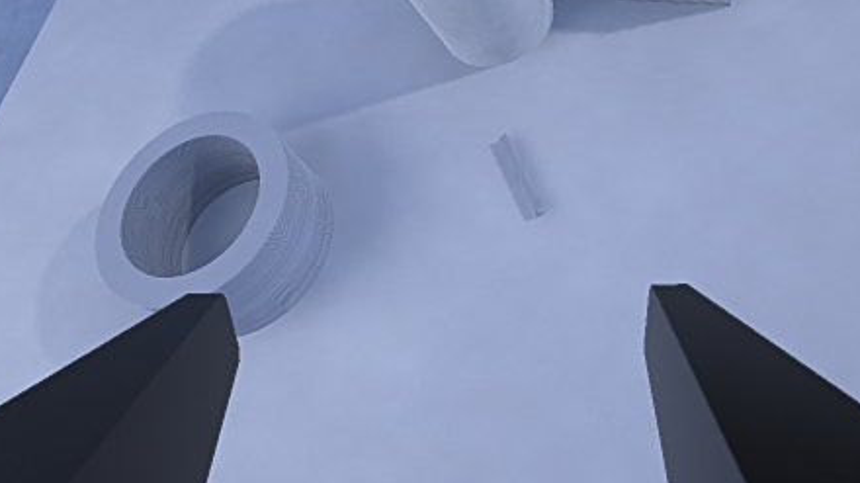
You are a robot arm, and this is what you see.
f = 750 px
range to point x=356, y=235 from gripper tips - 11 in
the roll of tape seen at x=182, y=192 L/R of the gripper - Left
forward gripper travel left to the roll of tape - 10 in
